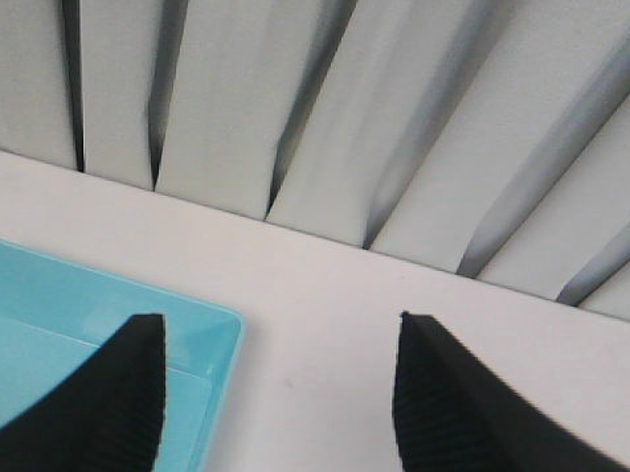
(1) Point column 410, row 159 and point column 483, row 85: which of them is farther from the lens? Tell me briefly.
Solution: It's point column 410, row 159.
(2) Tell me the depth offset from point column 291, row 1 to point column 281, row 269. I need it in mm. No need to be exact. Tell me briefly.
Solution: Around 190mm deeper.
(3) Where along the depth axis is point column 559, row 154, counting from the camera? I need it in mm. No need to be exact. Tell me briefly.
Solution: Approximately 606mm.
(4) Which sits further from the lens, point column 240, row 139 or point column 204, row 33? Tell me briefly.
Solution: I think point column 240, row 139.
